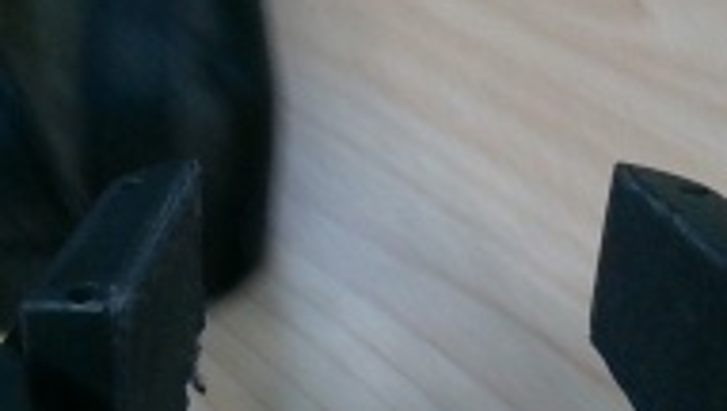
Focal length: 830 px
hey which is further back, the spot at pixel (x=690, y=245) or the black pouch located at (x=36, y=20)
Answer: My answer is the black pouch located at (x=36, y=20).
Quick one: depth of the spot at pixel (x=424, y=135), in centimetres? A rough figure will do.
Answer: I'd estimate 19 centimetres.
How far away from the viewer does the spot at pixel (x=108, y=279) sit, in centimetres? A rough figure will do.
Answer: Roughly 7 centimetres from the viewpoint.
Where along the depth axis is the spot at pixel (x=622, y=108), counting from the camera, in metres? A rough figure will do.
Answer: 0.20 metres, roughly.
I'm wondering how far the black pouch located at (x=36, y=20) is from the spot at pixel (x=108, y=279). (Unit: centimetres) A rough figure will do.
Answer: Somewhere around 16 centimetres.
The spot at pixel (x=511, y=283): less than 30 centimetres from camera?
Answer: yep
